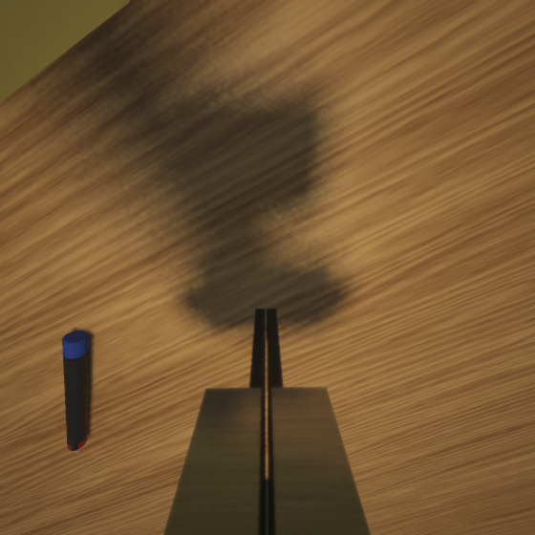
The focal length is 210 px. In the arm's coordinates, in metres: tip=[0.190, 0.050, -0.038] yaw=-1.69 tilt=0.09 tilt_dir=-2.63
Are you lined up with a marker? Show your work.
Marker: pixel (75, 387)
Going straight down, the gripper lands at: (263, 298)
Gap right in the image ≈ -0.118 m
Gap up in the image ≈ -0.054 m
Image right, in the arm's axes = (cos(yaw), sin(yaw)) = (cos(-1.69), sin(-1.69)) = (-0.119, -0.993)
Image up, in the arm's axes = (-sin(yaw), cos(yaw)) = (0.993, -0.119)
Move = gap right · image right + gap up · image up = -0.118 · (-0.119, -0.993) + (-0.054) · (0.993, -0.119) = (-0.040, 0.124) m
New position = tip + move = (0.190, 0.050) + (-0.040, 0.124) = (0.150, 0.174) m
Distance to move = √((-0.040)² + 0.124²) = 0.130 m
Lined up (within 0.02 m)? 0.130 ≥ 0.02, so no
